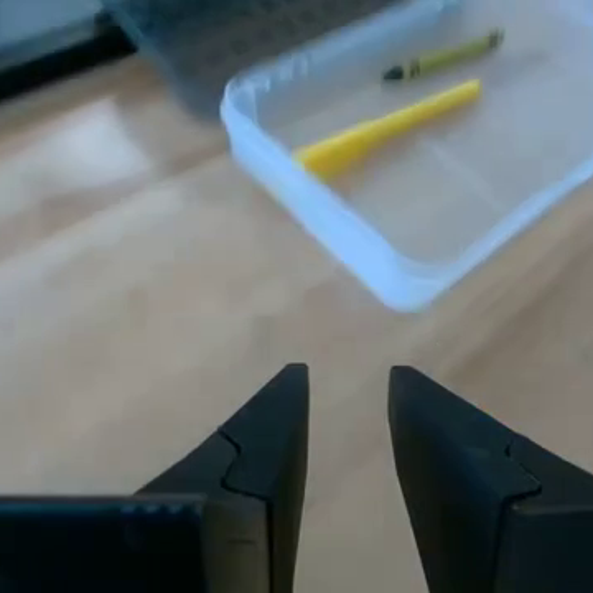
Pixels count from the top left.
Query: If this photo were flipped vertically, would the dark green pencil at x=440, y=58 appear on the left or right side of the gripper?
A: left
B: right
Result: B
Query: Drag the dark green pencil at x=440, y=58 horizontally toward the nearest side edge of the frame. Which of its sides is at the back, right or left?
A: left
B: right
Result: A
